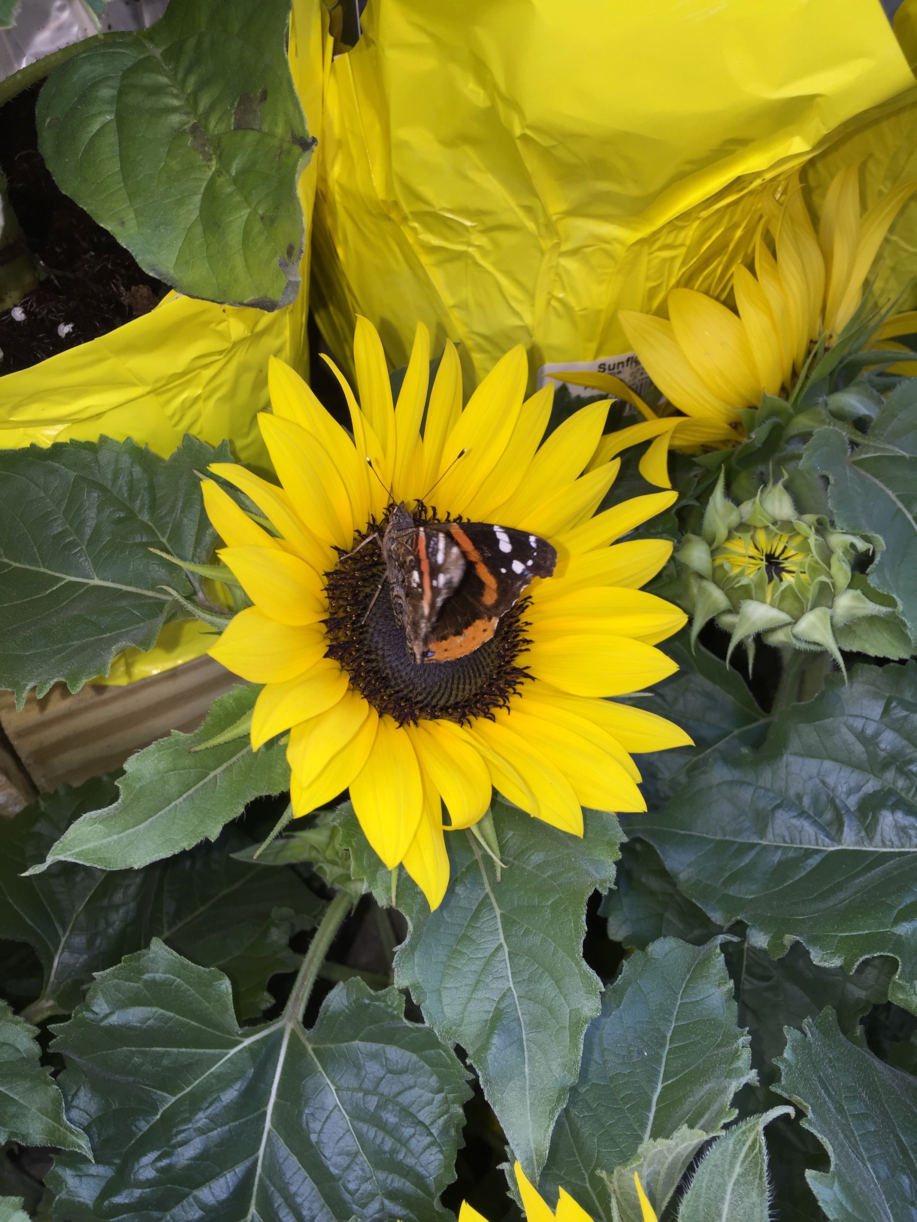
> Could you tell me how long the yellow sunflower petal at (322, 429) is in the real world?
1.6 inches
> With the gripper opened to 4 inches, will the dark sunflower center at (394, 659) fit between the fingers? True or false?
True
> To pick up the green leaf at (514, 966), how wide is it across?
1.8 inches
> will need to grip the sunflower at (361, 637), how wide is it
4.9 inches
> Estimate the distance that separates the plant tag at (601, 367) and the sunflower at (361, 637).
3.9 inches
